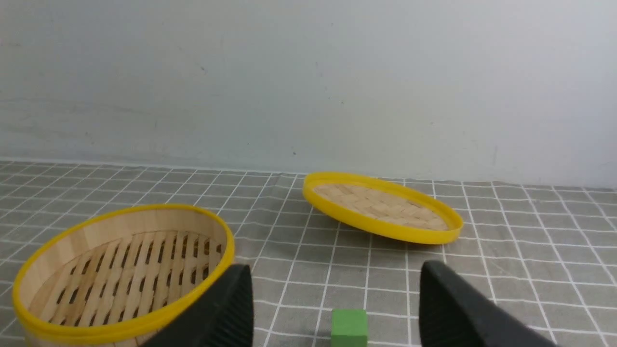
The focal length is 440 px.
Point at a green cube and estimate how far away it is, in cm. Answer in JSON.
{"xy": [350, 319], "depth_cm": 42.4}
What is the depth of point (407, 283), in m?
0.52
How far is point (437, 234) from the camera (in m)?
0.52
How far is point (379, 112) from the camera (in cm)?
71.5
